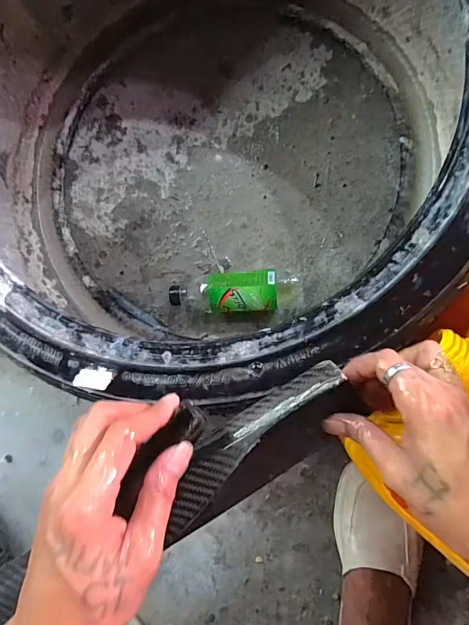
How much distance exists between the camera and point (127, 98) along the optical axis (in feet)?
2.078

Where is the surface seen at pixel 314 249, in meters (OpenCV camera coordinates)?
(0.117, -0.093, 0.572)

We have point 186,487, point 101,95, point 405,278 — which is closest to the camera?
point 186,487

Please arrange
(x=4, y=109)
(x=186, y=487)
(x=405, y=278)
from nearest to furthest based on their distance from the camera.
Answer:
(x=186, y=487)
(x=405, y=278)
(x=4, y=109)

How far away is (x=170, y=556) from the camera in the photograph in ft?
1.899

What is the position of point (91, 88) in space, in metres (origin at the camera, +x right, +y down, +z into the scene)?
(-0.227, -0.355, 0.616)

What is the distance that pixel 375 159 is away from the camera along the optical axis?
0.570 m

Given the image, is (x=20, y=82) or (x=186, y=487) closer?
(x=186, y=487)

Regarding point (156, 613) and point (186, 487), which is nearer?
point (186, 487)

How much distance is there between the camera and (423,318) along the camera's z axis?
12.40 inches

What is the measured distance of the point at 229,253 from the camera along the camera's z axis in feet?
1.926

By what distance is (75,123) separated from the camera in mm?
619

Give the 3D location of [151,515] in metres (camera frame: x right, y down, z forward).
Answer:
(-0.048, 0.118, 0.227)

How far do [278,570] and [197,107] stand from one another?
2.316 feet

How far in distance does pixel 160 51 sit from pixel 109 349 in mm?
518

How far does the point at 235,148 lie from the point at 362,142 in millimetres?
191

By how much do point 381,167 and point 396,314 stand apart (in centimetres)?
34.8

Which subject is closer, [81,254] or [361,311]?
[361,311]

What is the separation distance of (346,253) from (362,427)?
1.124ft

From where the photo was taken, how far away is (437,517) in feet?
0.726

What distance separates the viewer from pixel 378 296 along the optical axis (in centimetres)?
31.1

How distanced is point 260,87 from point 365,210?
0.254 metres

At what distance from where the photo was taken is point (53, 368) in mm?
346
